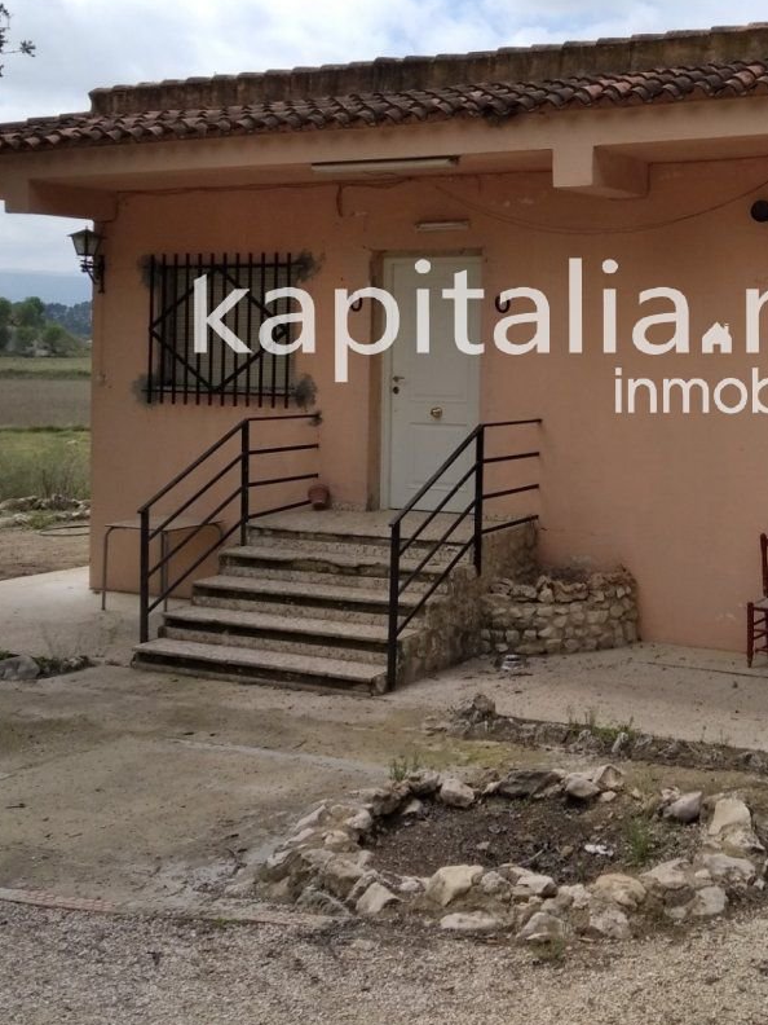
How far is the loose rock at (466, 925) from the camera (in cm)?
429.3
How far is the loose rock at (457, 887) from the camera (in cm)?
452.0
